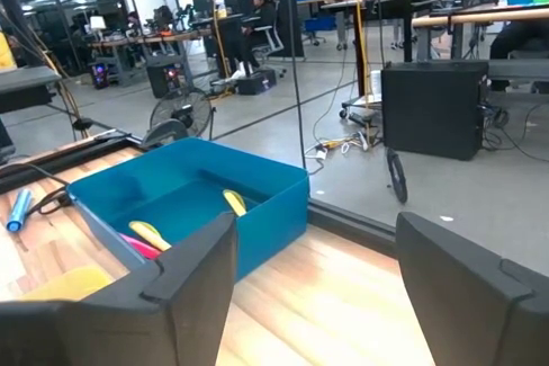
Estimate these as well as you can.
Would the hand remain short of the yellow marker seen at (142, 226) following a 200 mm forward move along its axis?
yep

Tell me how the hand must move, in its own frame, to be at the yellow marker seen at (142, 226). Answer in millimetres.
left: 179 mm, then down: 162 mm, then forward: 281 mm

